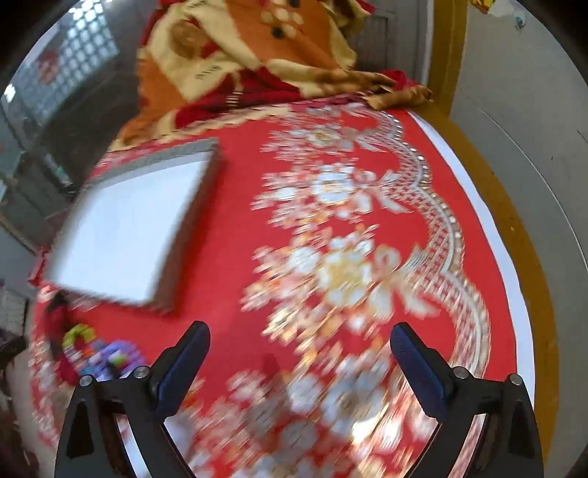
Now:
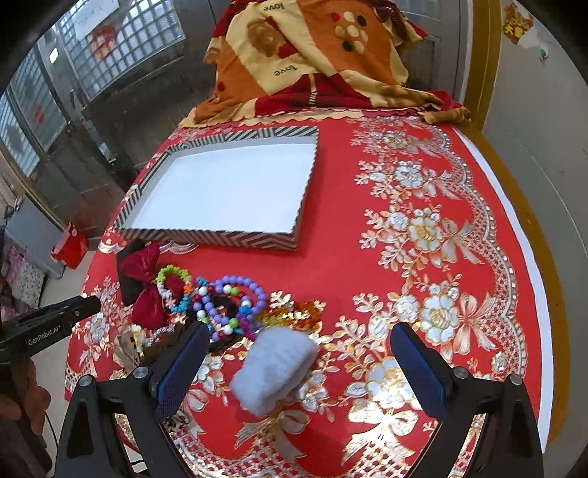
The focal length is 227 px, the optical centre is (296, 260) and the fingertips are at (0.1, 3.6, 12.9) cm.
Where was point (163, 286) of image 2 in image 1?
[74, 347]
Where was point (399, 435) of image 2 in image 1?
out of view
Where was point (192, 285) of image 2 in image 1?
[92, 349]
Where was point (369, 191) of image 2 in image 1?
[267, 218]
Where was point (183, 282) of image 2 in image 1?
[86, 345]
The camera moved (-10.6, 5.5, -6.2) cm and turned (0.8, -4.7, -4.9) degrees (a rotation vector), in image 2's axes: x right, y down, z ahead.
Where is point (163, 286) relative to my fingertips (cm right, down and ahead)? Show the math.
Match in image 1: (74, 347)
Lens distortion: too large to triangulate
Depth ≈ 23.3 cm
Right of the camera ≈ -15.6 cm
Down from the camera ≈ 3.0 cm
Offset = (right, down, depth) − fingertips = (-15.6, 3.0, 23.3) − (0.1, 3.6, 12.9) = (-15.7, -0.6, 10.4) cm
Between the fingers? no
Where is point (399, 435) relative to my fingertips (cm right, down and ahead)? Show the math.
Match in image 1: out of view, so can't triangulate
Depth ≈ 14.7 cm
Right of the camera ≈ 9.5 cm
Down from the camera ≈ 16.2 cm
Offset = (right, down, depth) − fingertips = (9.5, 16.2, 14.7) − (0.1, 3.6, 12.9) = (9.4, 12.6, 1.8) cm
Between the fingers? no
